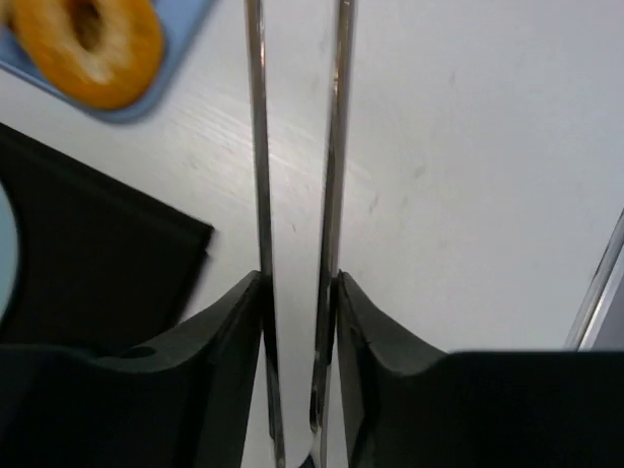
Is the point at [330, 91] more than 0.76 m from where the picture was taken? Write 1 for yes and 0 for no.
0

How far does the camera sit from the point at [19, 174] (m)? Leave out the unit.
0.289

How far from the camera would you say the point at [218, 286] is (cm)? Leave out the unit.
30.5

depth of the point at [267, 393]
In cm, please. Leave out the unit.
29.8

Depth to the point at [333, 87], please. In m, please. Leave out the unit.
0.311

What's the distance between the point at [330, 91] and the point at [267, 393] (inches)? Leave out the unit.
9.3

